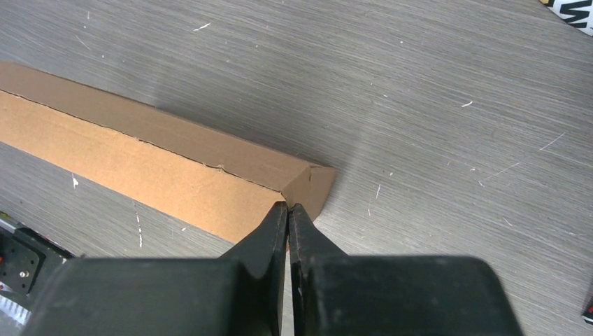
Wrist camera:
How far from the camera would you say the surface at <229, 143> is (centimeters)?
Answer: Roughly 21.3 centimeters from the viewpoint.
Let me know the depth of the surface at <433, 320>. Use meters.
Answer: About 0.030 meters from the camera.
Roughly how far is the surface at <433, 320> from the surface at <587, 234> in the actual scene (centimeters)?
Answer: Approximately 40.6 centimeters.
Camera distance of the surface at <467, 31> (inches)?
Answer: It's roughly 13.1 inches from the lens.
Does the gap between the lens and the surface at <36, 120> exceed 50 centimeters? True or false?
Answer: False
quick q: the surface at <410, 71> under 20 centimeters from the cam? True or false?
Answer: False
